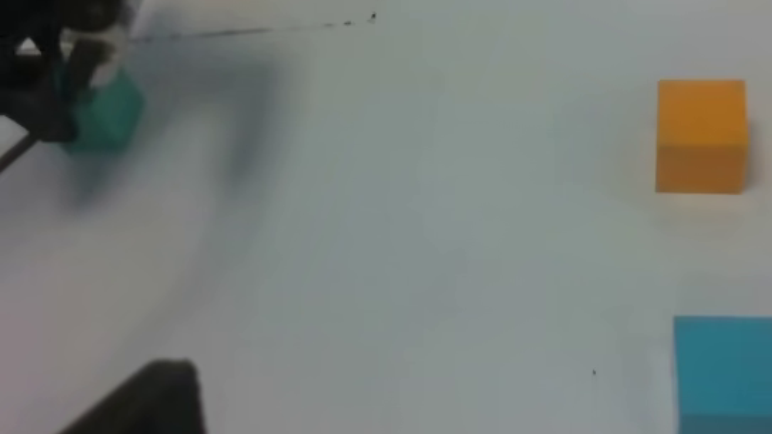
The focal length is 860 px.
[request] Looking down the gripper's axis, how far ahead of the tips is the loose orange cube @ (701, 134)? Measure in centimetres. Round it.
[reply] About 25 centimetres, forward only.
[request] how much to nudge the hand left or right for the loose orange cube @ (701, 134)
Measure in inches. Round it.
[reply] For the loose orange cube @ (701, 134): 4 inches right.
